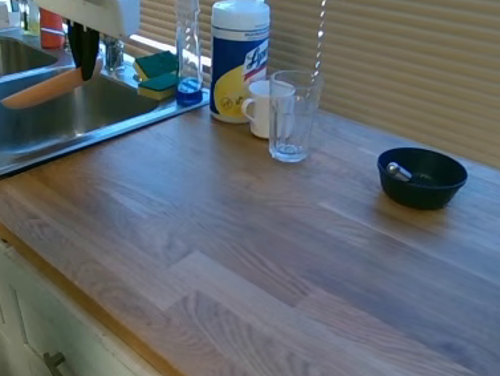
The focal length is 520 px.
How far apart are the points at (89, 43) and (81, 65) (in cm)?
4.9
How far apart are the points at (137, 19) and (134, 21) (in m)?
0.006
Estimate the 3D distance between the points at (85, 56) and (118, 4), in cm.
13.3
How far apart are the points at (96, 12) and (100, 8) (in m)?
0.011
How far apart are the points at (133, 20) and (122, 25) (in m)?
0.018
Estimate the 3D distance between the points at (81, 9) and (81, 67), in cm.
9.9
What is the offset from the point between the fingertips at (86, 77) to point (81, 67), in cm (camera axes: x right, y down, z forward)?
-0.4, -1.3, -1.9
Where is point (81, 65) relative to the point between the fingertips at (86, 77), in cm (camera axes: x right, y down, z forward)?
-0.4, -1.4, -2.0
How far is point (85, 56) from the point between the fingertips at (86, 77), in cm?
4.6
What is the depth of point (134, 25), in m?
0.738
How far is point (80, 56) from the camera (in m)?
0.822
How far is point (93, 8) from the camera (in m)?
0.747
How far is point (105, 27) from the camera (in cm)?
75.0
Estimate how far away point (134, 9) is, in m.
0.727
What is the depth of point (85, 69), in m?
0.830
